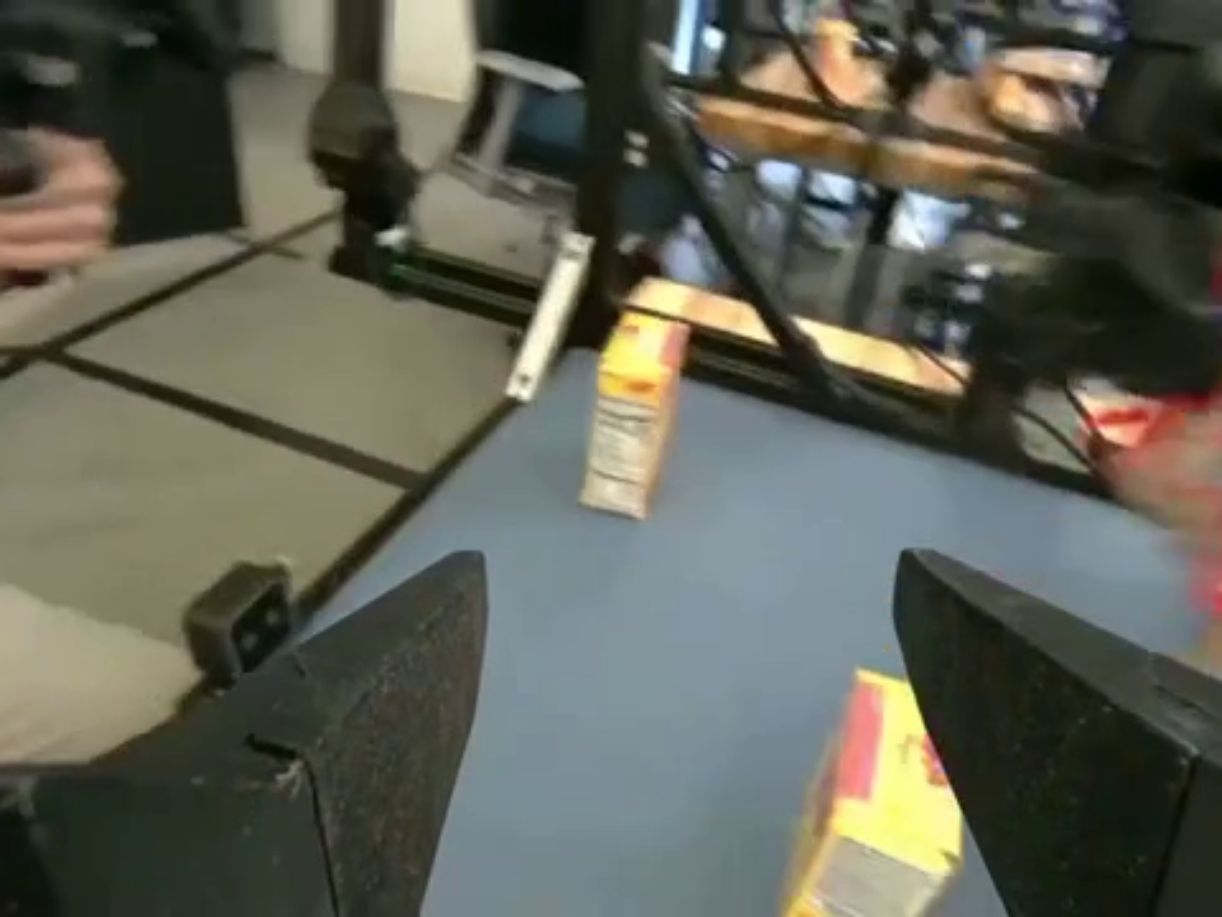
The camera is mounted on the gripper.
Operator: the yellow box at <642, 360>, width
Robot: 0.049 m.
